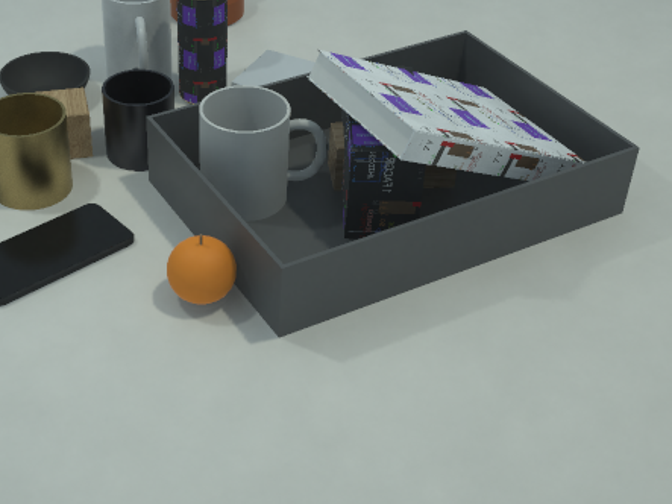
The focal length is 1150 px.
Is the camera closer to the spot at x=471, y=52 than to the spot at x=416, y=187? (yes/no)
No
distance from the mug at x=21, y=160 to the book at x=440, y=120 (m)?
0.385
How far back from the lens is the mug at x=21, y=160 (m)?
1.052
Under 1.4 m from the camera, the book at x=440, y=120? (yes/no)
Yes
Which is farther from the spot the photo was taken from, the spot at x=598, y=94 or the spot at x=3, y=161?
spot at x=598, y=94
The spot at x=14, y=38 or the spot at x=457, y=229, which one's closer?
spot at x=457, y=229
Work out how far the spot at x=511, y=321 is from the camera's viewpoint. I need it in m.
1.007
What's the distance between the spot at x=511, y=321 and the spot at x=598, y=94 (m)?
0.413
